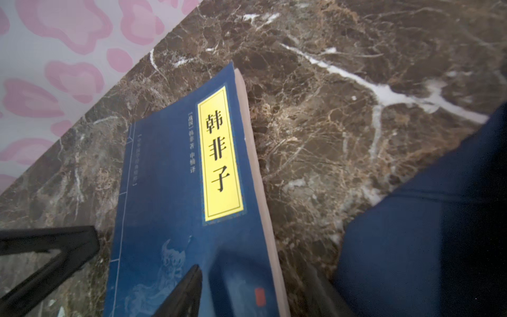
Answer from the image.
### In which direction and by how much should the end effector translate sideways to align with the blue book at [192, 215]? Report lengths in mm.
39mm to the left.

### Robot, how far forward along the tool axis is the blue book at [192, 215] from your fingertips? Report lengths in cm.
~3.1cm.

